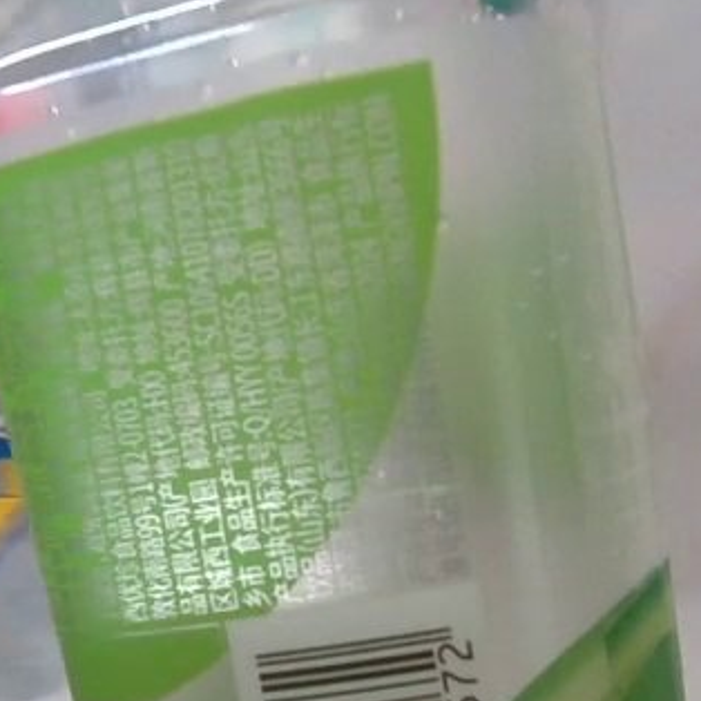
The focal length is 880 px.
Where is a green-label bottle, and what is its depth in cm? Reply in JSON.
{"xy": [351, 501], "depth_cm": 5.6}
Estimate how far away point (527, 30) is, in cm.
5.7
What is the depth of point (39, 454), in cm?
6.1
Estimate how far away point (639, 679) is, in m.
0.062
